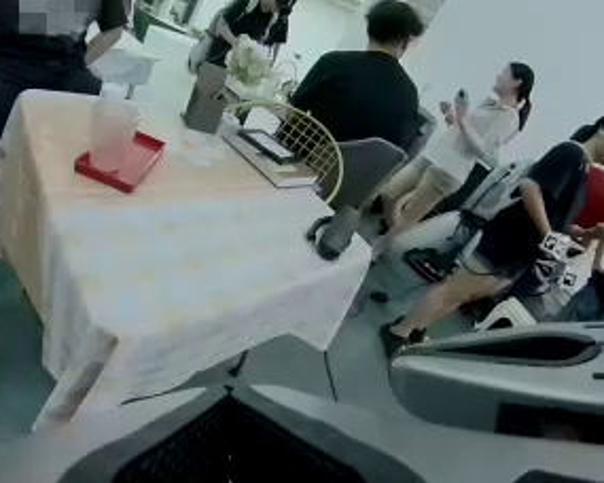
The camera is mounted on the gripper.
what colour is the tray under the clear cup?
Red
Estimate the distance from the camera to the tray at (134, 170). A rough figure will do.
48 centimetres
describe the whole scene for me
A tilted view of a busy indoor room with a cloth-covered table on the left holding a clear cup, some white flowers, a racket and a few other items. Several people are sitting or standing around it, mostly in dark tops. Part of the gripper or its mount shows along the bottom edge.
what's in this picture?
A room with several people around a table covered by a pale patterned cloth, with a cup, flowers and a racket on it.
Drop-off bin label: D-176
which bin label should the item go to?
It should go to bin D-176.
